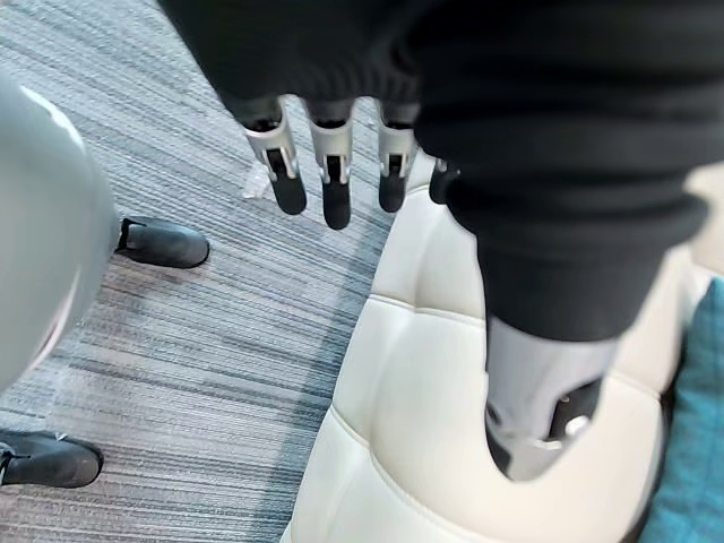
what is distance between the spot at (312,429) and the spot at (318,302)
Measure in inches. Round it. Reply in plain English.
The spot at (312,429) and the spot at (318,302) are 9in apart.
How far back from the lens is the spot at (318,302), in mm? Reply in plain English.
Seen from the camera, the spot at (318,302) lies at a depth of 642mm.
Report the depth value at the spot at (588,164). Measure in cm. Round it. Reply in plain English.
The distance from the camera to the spot at (588,164) is 5cm.
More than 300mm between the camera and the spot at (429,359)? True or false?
true
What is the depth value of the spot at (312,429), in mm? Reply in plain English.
The spot at (312,429) has a depth from the camera of 647mm.
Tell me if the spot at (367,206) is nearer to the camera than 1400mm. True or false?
true
